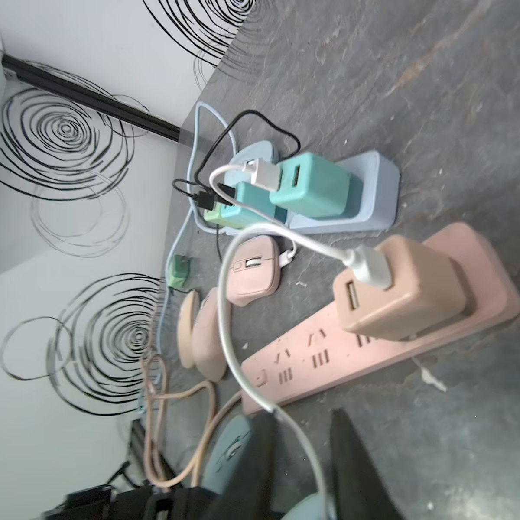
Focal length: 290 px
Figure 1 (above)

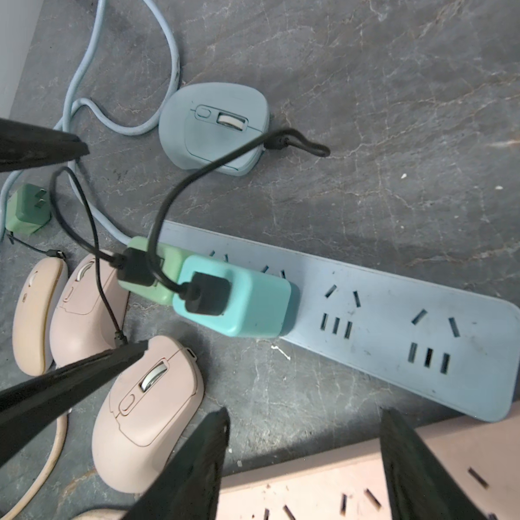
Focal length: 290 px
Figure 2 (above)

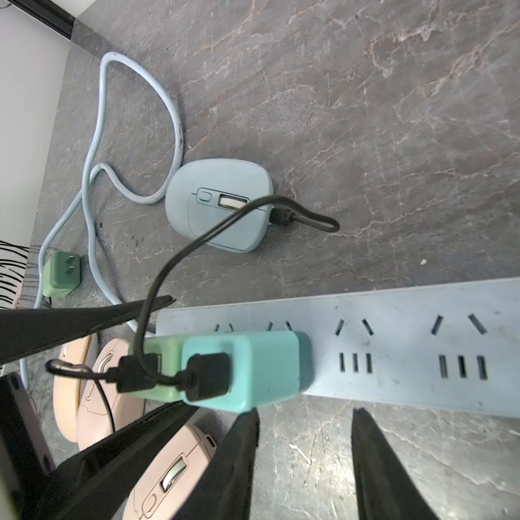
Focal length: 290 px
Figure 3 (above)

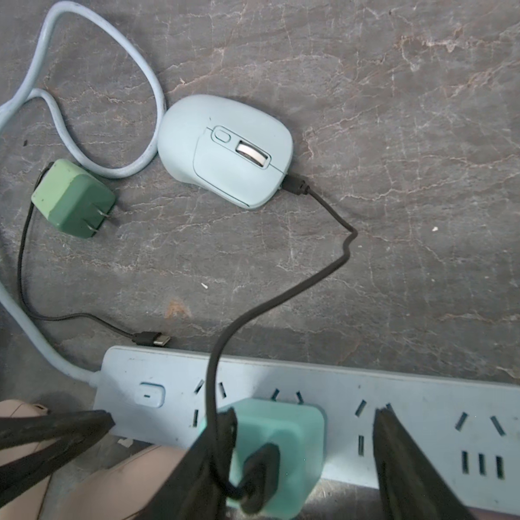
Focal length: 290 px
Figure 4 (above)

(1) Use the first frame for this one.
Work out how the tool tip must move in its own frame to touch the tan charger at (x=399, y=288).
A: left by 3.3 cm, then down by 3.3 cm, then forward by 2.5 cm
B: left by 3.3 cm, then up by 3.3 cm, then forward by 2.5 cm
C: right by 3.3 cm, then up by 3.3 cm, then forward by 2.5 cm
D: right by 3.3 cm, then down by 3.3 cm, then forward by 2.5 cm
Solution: C
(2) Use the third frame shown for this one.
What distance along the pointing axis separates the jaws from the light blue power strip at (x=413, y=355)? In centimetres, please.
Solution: 2.7 cm.
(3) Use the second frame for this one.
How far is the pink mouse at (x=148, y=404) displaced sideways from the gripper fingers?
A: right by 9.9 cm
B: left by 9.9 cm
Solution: B
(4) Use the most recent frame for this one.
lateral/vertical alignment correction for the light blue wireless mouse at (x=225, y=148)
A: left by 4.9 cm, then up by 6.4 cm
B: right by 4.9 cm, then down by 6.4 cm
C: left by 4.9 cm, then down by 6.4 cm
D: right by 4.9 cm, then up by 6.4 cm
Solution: A
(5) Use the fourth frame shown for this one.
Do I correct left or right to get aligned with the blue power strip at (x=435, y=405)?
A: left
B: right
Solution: B
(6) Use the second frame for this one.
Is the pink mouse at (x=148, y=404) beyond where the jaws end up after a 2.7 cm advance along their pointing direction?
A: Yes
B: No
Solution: A
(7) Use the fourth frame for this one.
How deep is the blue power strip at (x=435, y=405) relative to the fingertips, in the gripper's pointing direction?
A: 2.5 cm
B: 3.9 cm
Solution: A
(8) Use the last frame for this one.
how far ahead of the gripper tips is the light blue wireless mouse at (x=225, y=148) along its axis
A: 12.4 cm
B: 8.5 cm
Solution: A
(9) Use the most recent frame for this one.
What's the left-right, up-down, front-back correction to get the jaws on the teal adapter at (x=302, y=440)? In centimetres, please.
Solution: Left by 0.1 cm, then down by 0.7 cm, then back by 0.1 cm.
